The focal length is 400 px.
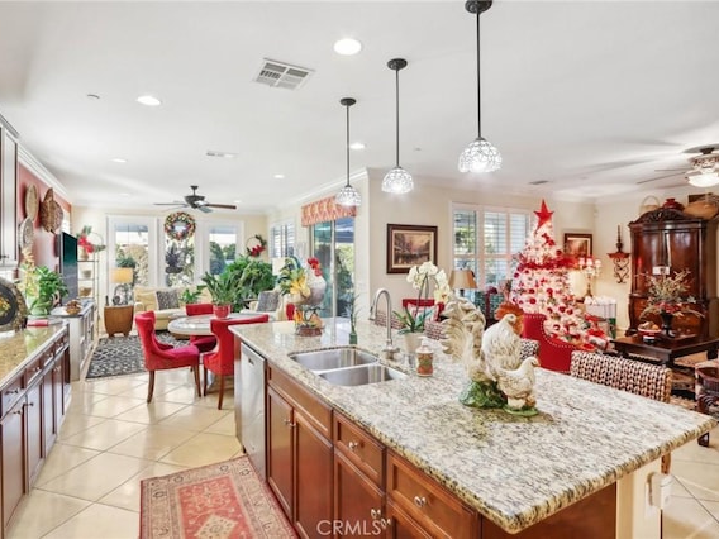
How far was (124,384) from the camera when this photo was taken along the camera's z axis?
466 centimetres

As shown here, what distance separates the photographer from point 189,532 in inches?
86.2

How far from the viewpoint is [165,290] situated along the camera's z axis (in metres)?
8.01

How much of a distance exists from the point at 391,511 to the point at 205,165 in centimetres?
485

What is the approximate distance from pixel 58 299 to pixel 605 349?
6.57m

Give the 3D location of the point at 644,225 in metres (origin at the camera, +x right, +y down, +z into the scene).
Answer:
(4.77, -0.73, 6.81)

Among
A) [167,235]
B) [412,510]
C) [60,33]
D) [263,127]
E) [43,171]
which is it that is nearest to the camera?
[412,510]

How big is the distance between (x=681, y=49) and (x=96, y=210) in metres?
9.29

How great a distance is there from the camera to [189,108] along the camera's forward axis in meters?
3.18

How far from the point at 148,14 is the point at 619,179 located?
6532 mm

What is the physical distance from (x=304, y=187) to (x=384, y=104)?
3830 mm

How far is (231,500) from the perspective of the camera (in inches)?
96.9

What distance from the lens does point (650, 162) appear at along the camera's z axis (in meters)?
5.18

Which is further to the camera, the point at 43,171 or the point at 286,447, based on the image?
the point at 43,171

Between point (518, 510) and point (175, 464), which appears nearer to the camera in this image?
point (518, 510)

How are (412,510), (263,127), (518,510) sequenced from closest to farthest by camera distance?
(518,510) < (412,510) < (263,127)

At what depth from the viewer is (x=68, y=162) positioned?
483 cm

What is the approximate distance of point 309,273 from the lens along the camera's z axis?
9.76 feet

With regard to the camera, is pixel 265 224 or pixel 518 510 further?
pixel 265 224

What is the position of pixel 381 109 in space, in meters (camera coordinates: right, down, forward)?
(0.18, -1.30, 3.26)

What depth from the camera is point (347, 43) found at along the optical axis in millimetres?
2250

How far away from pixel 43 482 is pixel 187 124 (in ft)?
9.63

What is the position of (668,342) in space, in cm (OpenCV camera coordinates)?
(349, 82, 461)
